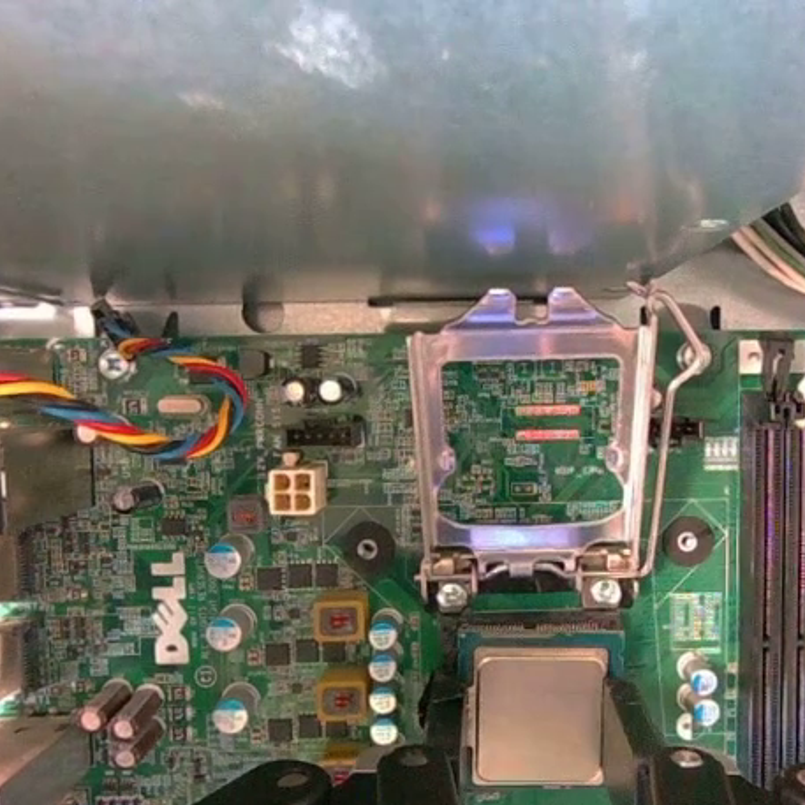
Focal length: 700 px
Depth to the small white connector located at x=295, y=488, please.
~0.150 m
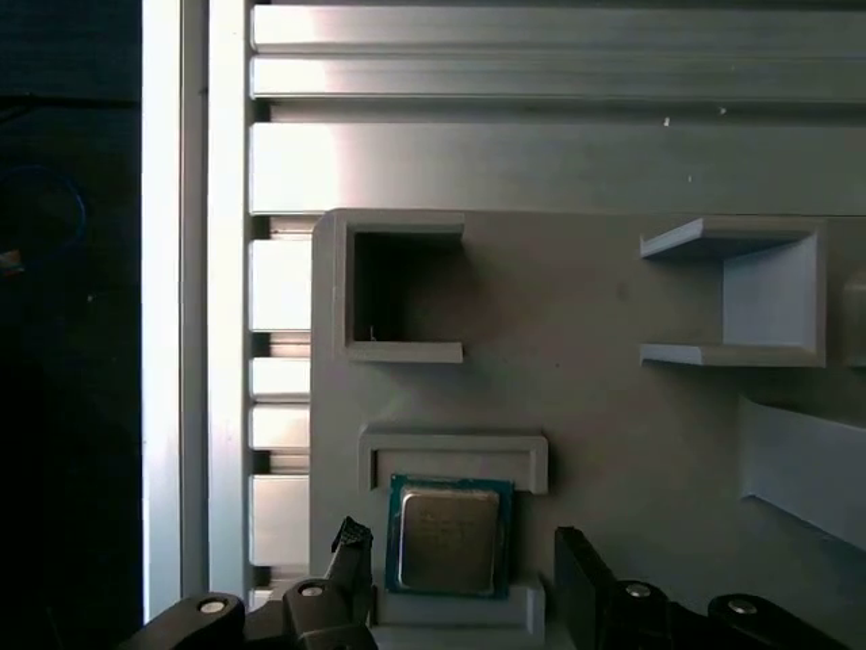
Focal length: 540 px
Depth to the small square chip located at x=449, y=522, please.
~0.161 m
